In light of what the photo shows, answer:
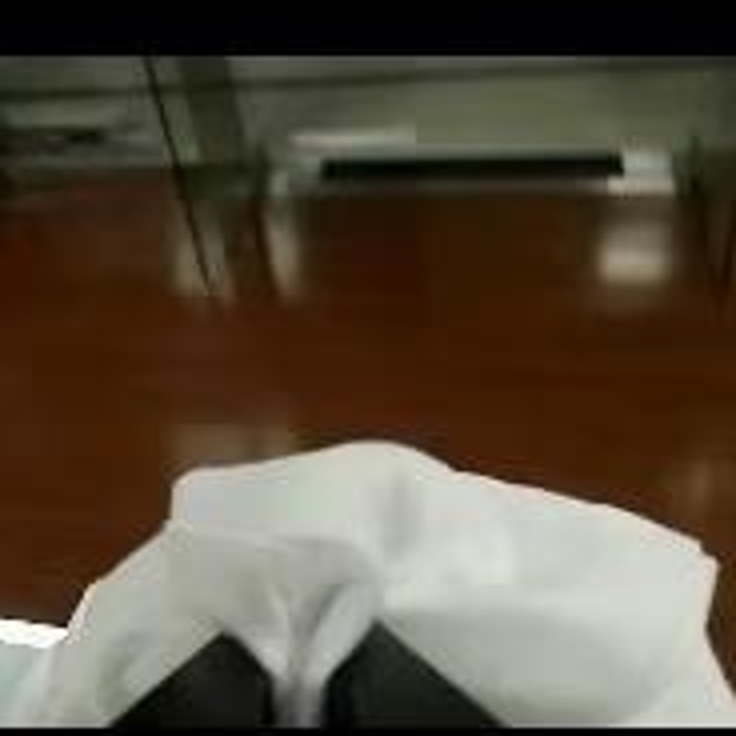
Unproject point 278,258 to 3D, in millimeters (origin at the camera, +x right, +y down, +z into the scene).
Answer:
(-193, -234, 1971)

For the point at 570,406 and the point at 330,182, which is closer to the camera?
the point at 570,406

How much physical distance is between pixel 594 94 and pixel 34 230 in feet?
4.184

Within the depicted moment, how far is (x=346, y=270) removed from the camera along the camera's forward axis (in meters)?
1.922

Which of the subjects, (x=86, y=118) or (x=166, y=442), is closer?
(x=166, y=442)

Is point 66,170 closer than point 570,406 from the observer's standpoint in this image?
No

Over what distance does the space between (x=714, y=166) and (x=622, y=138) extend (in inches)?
8.11

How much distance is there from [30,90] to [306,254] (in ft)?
2.558

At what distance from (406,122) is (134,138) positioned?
2.097ft

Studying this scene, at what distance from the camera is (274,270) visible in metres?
1.938

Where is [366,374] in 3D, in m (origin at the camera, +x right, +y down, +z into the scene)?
(-0.004, 0.011, 1.671)

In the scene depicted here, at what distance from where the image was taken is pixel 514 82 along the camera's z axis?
2.009 m

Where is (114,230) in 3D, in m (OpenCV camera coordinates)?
(-0.582, -0.317, 2.095)

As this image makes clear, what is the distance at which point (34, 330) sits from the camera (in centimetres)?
182.8

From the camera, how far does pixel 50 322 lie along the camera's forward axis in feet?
6.048

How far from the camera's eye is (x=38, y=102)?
2142mm

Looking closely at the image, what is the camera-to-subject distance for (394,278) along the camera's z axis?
6.208 ft

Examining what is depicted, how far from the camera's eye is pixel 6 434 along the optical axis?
159.0 cm

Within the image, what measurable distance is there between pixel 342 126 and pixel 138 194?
0.516 m

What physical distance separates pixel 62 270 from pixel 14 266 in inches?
4.77

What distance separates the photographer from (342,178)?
7.125 feet
